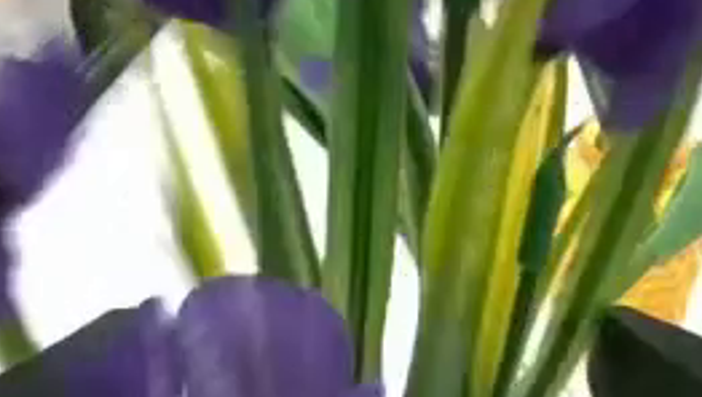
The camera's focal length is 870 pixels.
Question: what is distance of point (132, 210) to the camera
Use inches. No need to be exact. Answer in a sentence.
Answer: The camera is separated from point (132, 210) by 21 in.

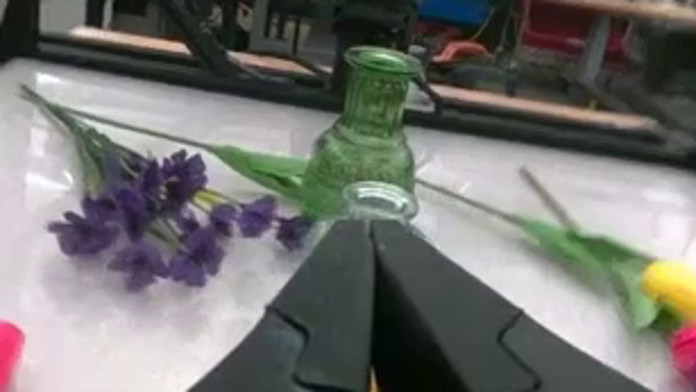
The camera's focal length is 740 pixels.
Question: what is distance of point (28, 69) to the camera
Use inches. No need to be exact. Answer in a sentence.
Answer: The camera is separated from point (28, 69) by 28 in.

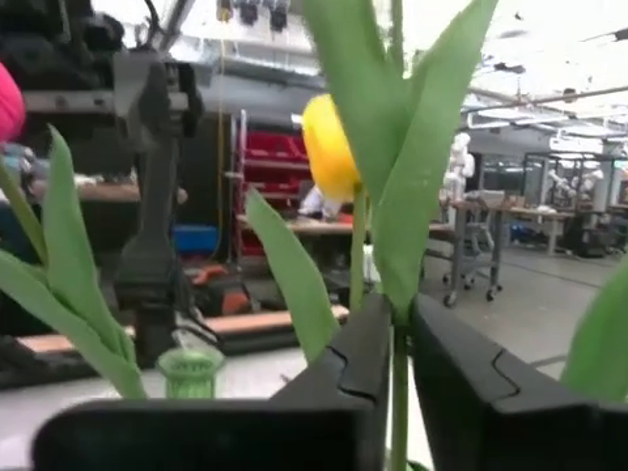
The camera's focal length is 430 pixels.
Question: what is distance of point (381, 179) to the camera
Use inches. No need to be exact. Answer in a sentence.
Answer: The camera is separated from point (381, 179) by 4 in.

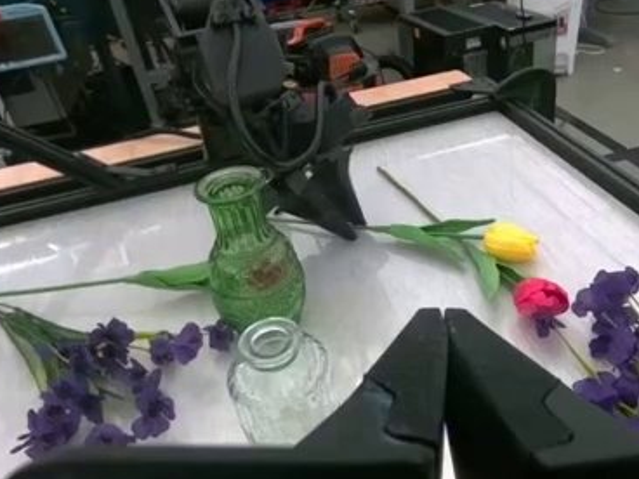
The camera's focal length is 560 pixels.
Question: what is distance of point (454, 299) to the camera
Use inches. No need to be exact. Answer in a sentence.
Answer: The camera is separated from point (454, 299) by 18 in.

